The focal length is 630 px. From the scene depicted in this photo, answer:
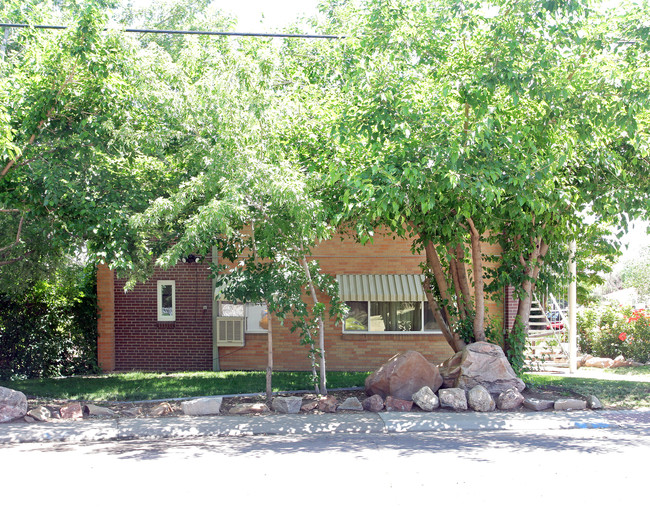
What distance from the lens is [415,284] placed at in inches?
650

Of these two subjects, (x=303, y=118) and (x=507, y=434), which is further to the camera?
(x=303, y=118)

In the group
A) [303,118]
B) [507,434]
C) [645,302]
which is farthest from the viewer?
[645,302]

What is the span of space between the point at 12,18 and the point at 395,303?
1082cm

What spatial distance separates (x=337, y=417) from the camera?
1019 centimetres

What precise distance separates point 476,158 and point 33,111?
7.16 metres

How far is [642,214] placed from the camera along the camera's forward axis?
10.8m

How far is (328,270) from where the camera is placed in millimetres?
16734

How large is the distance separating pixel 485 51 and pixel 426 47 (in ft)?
3.18

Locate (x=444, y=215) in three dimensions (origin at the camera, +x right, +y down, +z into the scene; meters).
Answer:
(2.10, -0.67, 11.04)

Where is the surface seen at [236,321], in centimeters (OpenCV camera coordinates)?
(-233, 179, 1648)

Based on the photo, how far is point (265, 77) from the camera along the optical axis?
412 inches

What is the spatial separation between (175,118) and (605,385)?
9.85 m

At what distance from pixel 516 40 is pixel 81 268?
1184cm

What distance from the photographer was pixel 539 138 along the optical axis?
10.1m

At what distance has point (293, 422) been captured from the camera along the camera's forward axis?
980 centimetres

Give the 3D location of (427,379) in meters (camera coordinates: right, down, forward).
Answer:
(1.85, 2.27, 11.30)

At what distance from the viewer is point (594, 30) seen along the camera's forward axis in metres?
9.99

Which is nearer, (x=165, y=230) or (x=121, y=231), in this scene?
(x=121, y=231)

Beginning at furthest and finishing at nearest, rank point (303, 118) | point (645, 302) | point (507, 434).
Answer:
point (645, 302) → point (303, 118) → point (507, 434)

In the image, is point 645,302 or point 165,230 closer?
point 165,230

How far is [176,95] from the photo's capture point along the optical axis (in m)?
10.1

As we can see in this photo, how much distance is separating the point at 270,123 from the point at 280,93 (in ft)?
6.21
